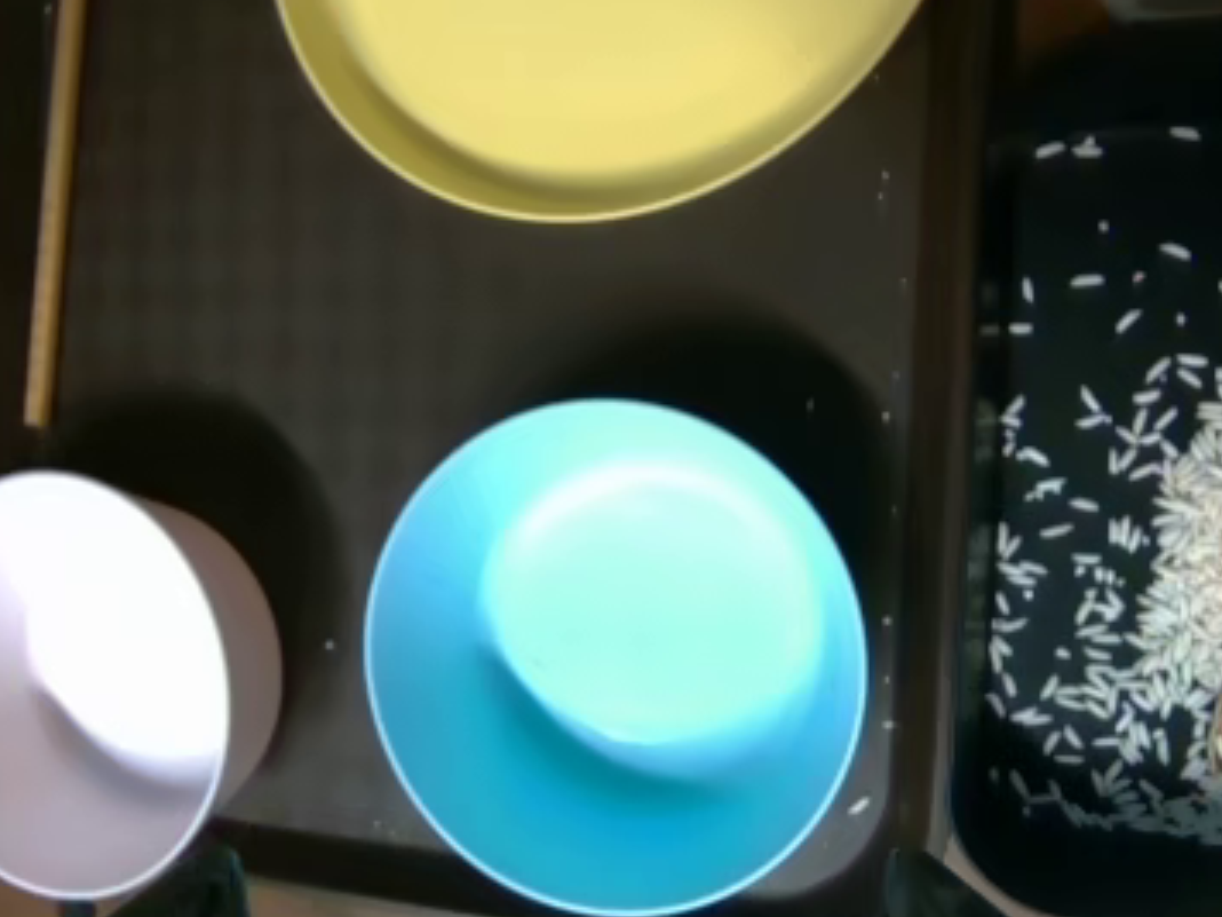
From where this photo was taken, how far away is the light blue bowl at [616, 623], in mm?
298
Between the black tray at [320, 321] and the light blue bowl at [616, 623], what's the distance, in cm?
12.5
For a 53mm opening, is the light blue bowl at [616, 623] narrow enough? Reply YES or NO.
NO
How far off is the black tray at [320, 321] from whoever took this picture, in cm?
32.8
